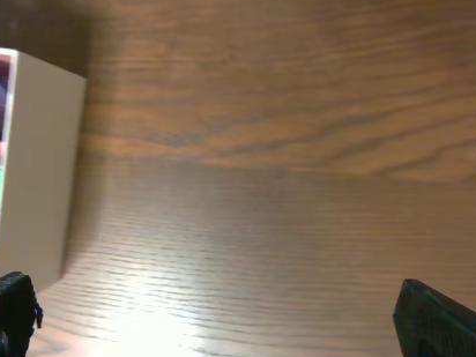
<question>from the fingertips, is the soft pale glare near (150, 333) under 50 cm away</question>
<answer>Yes</answer>
